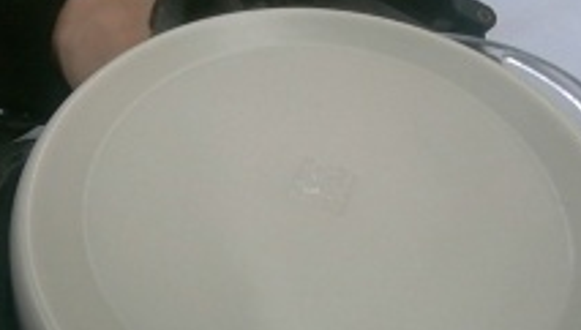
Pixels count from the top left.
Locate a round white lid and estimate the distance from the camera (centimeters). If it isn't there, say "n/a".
(x=331, y=227), 7.4 cm

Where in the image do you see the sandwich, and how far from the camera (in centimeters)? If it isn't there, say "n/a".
n/a

